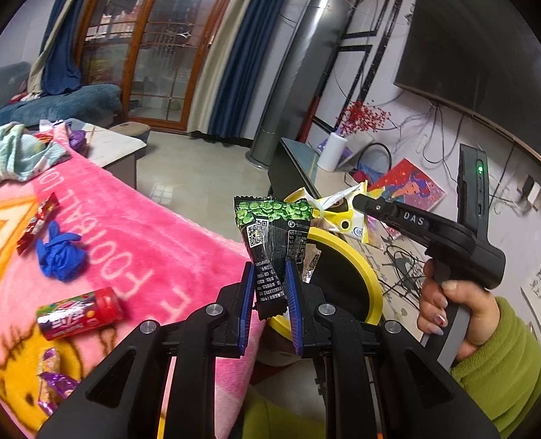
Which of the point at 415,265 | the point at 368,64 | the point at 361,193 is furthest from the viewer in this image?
the point at 368,64

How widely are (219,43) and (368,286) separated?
2000 mm

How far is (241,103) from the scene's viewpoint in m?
1.793

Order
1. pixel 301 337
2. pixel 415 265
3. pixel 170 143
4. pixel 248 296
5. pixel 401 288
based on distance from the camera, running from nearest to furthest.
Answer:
pixel 301 337 < pixel 248 296 < pixel 401 288 < pixel 415 265 < pixel 170 143

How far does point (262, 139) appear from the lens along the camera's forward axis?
178.0cm

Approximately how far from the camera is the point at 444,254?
5.67 inches

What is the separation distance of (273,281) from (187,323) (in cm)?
5.3

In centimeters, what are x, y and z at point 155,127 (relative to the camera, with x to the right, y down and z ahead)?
(-119.3, -96.3, 187.9)

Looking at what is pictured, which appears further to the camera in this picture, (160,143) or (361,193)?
(160,143)

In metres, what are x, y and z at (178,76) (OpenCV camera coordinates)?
(-0.954, -1.487, 1.739)

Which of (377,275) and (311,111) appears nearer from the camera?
(377,275)

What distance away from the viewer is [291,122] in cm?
172.5

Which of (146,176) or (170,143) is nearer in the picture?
(146,176)

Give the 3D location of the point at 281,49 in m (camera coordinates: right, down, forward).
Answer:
(0.113, -1.594, 1.563)

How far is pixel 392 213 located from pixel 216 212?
1.134 meters

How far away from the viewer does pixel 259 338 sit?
213 millimetres

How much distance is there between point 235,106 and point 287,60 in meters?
0.648

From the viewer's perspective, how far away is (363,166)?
1077 millimetres

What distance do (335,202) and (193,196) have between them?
3.868ft

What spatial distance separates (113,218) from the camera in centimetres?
24.4

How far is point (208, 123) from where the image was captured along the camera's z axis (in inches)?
71.24

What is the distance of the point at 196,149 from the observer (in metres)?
1.795

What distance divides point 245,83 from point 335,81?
2.627 ft
